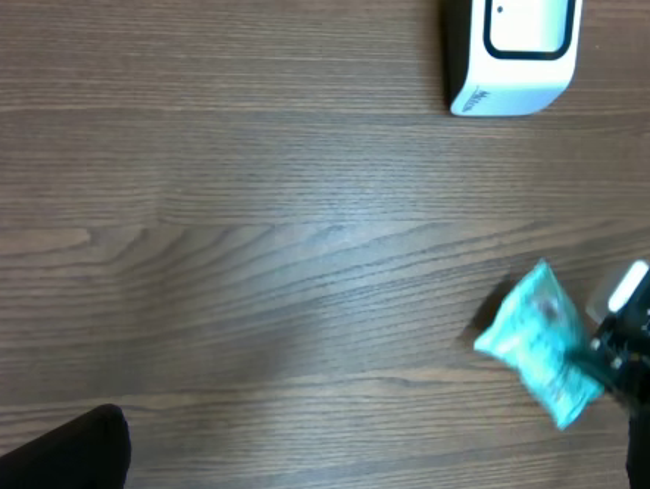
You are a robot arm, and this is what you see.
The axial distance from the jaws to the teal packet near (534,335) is 25.2 centimeters.
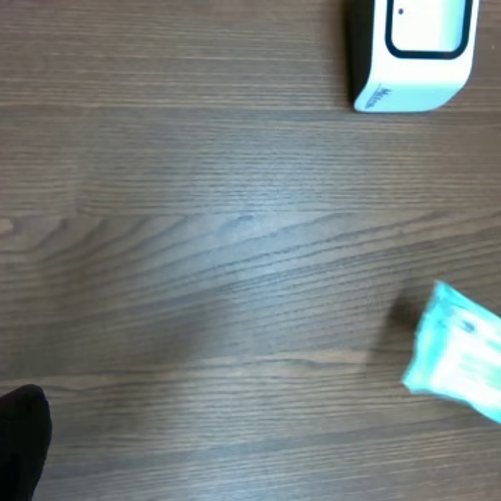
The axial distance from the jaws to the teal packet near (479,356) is 19.9 centimeters.
